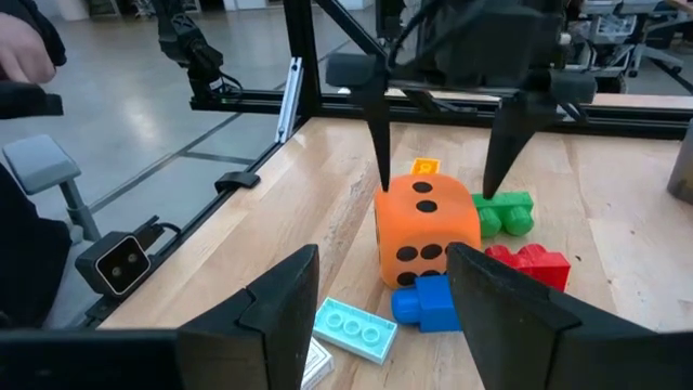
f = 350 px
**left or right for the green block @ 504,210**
Right

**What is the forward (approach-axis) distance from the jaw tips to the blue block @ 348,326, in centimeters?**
About 12.8 centimeters

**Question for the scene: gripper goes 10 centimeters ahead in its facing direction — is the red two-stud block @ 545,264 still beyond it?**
Yes

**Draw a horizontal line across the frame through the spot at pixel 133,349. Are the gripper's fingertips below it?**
No

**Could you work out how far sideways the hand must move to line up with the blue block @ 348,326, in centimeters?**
1.1 centimeters left

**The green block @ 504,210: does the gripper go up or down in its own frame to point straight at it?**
Down

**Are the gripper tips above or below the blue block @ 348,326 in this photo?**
Above

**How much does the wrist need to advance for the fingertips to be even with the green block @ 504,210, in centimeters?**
About 22.9 centimeters

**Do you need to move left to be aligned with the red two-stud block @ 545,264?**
No

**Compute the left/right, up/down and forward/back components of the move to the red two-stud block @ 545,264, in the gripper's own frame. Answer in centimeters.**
15.0 centimeters right / 9.6 centimeters down / 15.0 centimeters forward

